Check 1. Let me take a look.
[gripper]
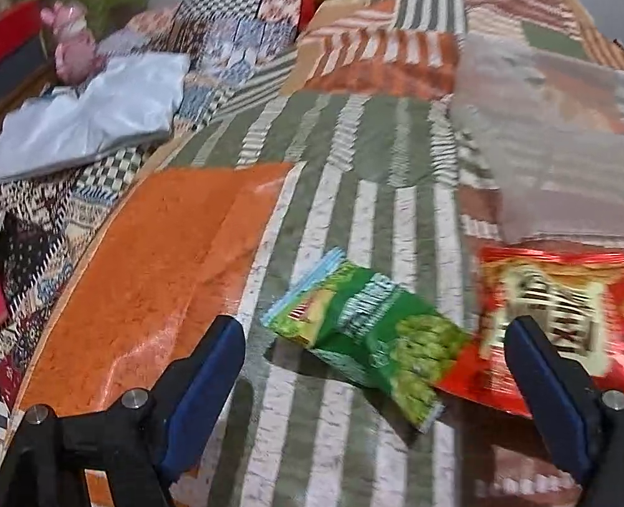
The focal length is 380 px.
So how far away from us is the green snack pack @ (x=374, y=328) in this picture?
~5.5 inches
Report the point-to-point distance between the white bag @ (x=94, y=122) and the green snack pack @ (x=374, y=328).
~22.4 inches
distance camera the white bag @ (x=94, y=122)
~20.0 inches
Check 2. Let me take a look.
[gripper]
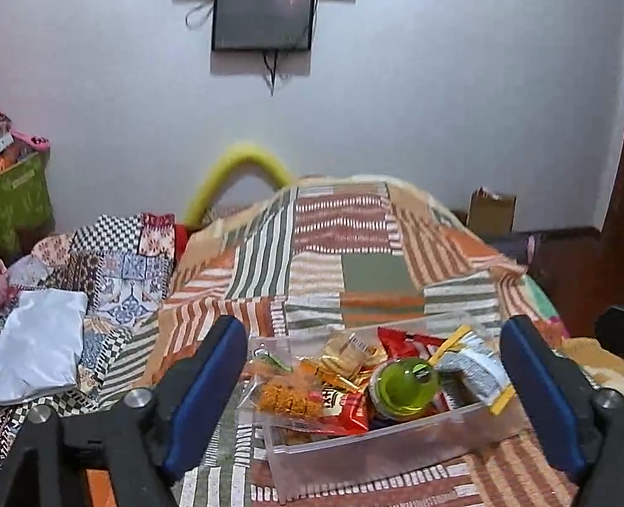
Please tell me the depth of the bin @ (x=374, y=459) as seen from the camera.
~11.1 inches
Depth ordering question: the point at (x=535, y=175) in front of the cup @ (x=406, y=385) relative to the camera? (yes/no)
No
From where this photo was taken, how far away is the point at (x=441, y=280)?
~23.6 inches
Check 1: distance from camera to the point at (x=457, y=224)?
~8.0 inches
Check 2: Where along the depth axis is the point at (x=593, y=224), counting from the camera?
~80.2 inches
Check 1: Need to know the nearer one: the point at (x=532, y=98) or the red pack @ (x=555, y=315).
The red pack @ (x=555, y=315)
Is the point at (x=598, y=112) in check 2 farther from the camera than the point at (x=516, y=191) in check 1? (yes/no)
Yes
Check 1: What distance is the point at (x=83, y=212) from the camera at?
~18.6 inches
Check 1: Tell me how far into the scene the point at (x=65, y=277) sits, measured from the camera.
~17.6 inches
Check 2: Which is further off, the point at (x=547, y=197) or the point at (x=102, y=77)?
The point at (x=547, y=197)
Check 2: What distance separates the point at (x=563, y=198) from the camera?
~75.6 inches
